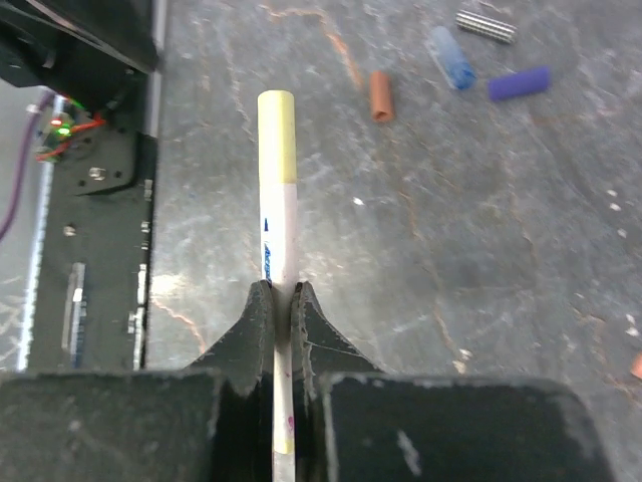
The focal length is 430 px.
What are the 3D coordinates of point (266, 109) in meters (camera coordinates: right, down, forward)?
(-0.018, -0.043, 0.142)

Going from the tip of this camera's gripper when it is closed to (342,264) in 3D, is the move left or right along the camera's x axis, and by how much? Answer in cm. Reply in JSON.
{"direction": "right", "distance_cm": 2.5}

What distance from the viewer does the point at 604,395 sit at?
0.21 m

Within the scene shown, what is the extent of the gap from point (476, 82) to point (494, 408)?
267mm

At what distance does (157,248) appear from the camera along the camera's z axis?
31.9 cm

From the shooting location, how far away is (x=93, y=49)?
0.31 metres

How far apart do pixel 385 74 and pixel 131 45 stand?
0.17m

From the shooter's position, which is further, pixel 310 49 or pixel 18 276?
pixel 18 276

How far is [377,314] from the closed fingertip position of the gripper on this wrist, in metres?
0.12

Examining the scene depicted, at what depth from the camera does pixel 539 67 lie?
0.25m

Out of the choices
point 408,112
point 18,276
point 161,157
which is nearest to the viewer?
point 408,112

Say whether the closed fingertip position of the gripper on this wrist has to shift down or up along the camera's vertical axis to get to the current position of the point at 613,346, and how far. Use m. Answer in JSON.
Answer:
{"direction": "down", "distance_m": 0.032}

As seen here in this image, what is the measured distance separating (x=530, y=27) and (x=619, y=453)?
0.23m

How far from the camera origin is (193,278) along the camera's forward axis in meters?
0.30

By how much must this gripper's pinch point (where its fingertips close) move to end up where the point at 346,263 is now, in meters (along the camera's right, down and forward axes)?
(0.027, -0.004, 0.117)

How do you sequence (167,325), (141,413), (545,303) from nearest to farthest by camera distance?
(141,413), (545,303), (167,325)

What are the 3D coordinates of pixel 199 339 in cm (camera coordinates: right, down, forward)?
(-8.3, 6.7, 28.8)

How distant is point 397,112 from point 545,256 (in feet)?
0.40

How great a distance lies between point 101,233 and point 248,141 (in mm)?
143

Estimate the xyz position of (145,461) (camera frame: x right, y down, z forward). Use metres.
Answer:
(-0.012, 0.015, 0.029)

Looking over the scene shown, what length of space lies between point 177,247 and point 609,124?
0.28 metres

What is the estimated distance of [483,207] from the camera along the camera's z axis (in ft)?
0.81

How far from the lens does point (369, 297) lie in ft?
0.84

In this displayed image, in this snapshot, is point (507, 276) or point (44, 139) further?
point (44, 139)

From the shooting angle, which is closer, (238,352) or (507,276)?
(238,352)

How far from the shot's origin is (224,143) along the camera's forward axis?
12.64 inches

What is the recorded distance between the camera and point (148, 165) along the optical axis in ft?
1.12
